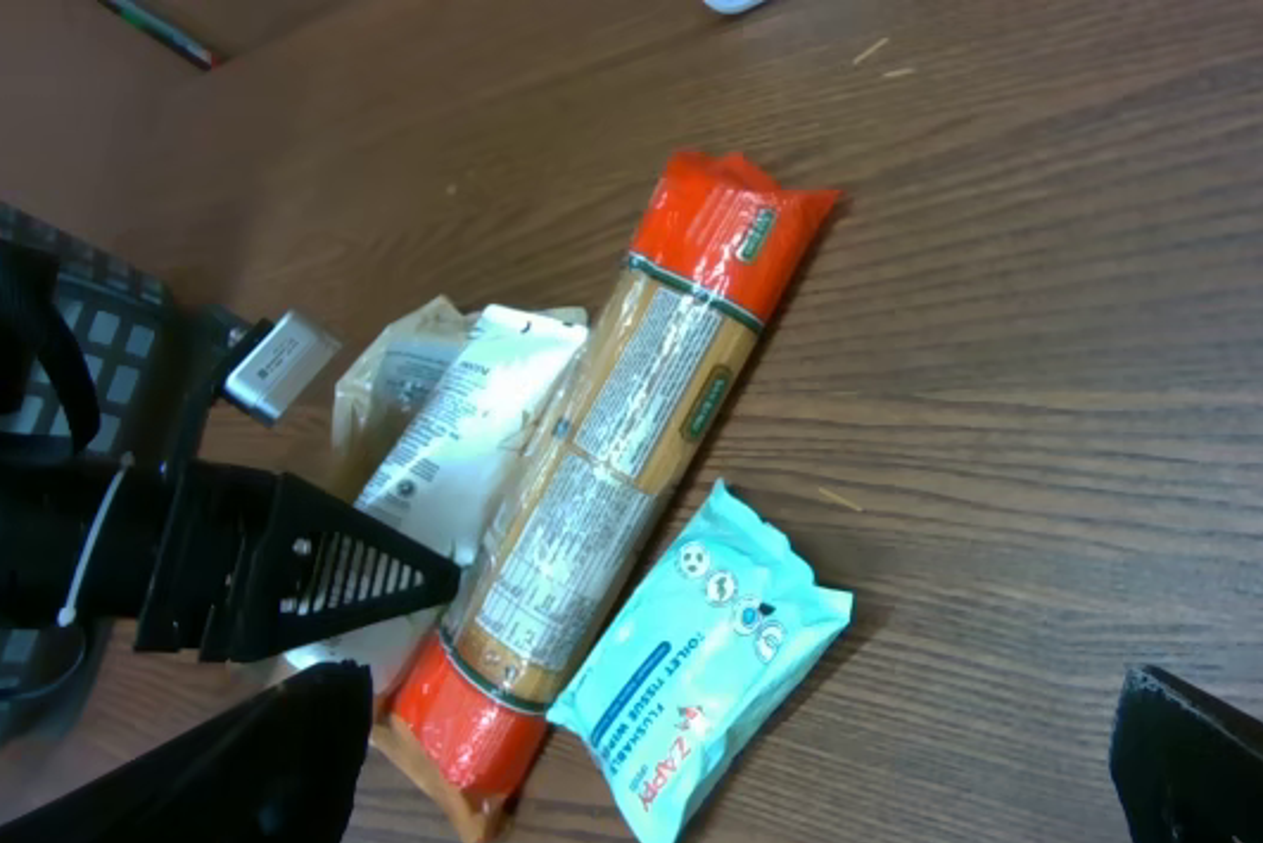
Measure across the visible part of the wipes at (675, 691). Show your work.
Actual size ≈ 11.0 cm
Opposite edges: (605, 783), (789, 544)
Size in pixels = √((789 − 605)² + (783 − 544)²) = 302 px
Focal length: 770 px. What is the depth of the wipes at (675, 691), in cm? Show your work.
Distance = focal length × actual size ÷ size in pixels = 770 × 11.0 ÷ 302 = 28.0 cm
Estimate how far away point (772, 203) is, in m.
0.32
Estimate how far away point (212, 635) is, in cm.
26.4
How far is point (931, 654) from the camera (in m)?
0.26
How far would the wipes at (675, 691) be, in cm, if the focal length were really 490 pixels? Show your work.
Distance = focal length × actual size ÷ size in pixels = 490 × 11.0 ÷ 302 = 17.8 cm
